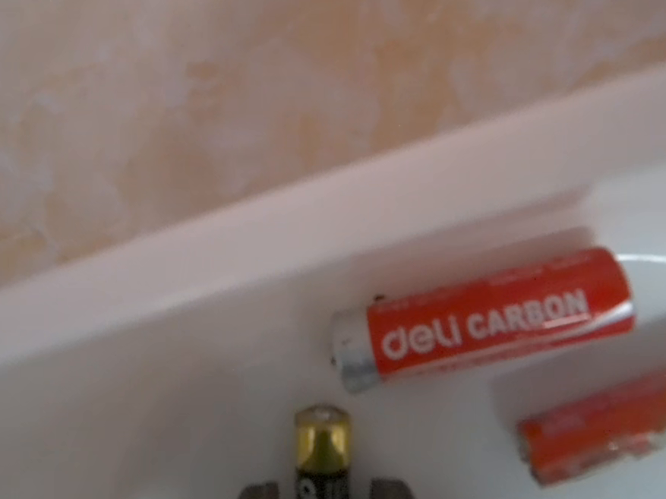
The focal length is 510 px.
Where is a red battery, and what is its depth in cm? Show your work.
Pixel: (541, 307)
Endpoints: (332, 354), (628, 285)
Span in pixels = sqrt((628 - 332)^2 + (354 - 285)^2) = 304 px
Physical span ≈ 4.8 cm
Depth = focal length * physical span / span in pixels = 510 * 4.8 / 304 = 8.1 cm
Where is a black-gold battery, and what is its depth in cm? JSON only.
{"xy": [323, 424], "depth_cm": 9.3}
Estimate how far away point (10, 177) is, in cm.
11.9
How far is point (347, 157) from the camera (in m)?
0.104
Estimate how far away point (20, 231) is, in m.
0.118
